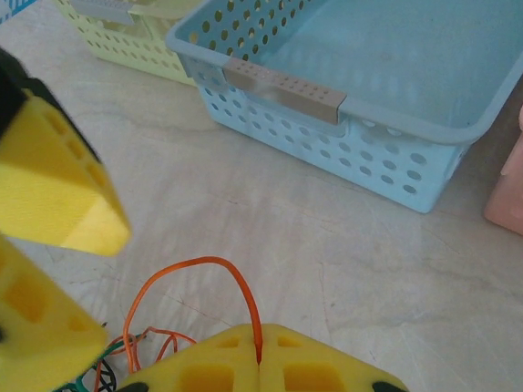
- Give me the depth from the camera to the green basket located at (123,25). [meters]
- 0.313 m
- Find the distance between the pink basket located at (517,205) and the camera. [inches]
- 7.5 in
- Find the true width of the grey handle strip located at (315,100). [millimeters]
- 16 mm
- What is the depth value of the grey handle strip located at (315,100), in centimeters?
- 18.5 cm
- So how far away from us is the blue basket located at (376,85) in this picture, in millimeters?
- 295 mm
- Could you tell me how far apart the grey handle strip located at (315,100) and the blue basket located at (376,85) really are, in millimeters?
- 139 mm
